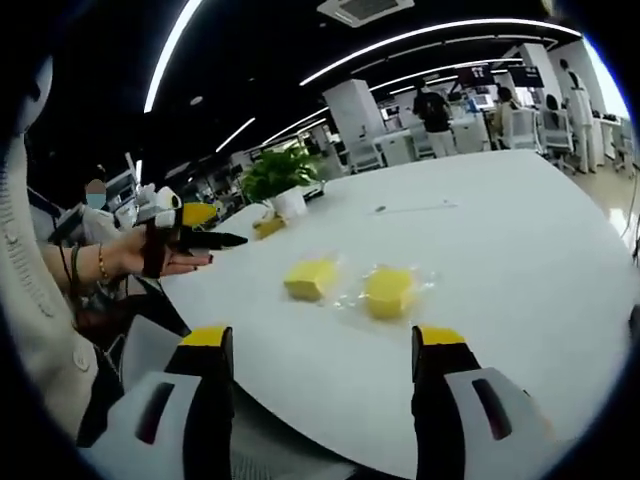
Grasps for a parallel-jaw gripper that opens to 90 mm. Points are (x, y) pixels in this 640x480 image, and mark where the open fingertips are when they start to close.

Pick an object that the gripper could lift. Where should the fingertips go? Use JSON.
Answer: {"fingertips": [[365, 305], [419, 287]]}

